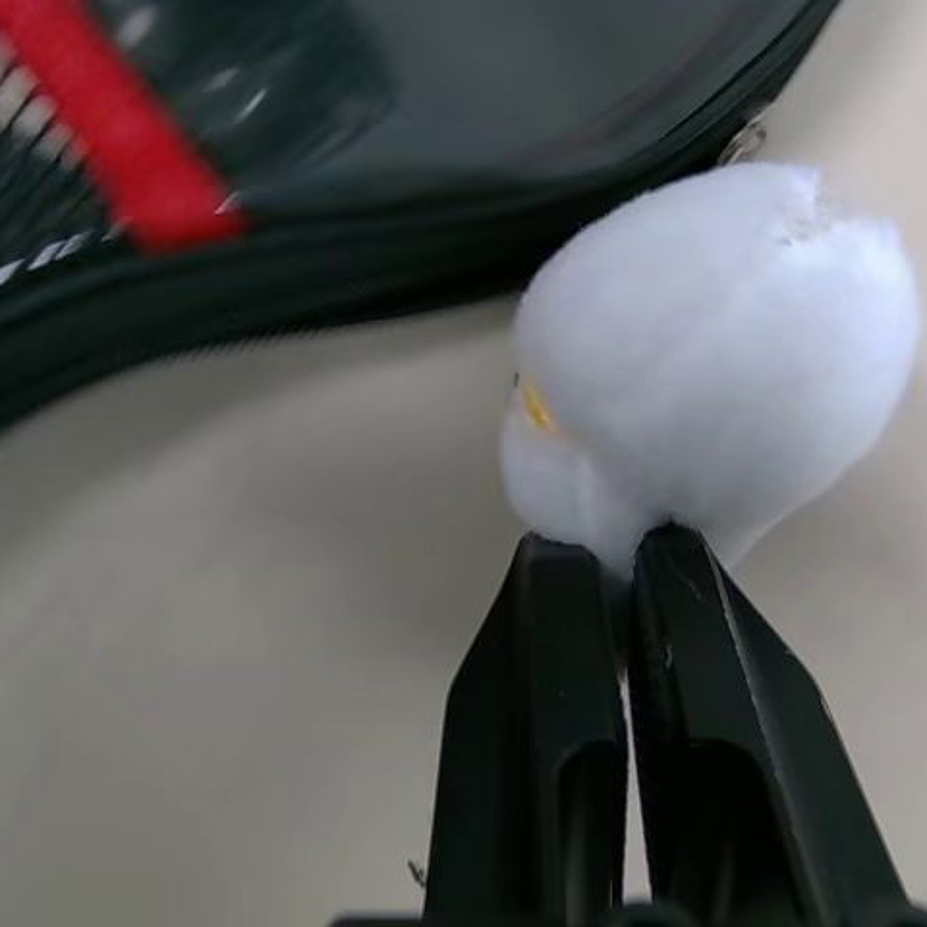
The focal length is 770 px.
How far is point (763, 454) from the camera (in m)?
0.075
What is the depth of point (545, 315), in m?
0.078
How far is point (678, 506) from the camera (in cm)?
7.8
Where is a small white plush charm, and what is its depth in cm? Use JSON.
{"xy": [717, 342], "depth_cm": 7.0}
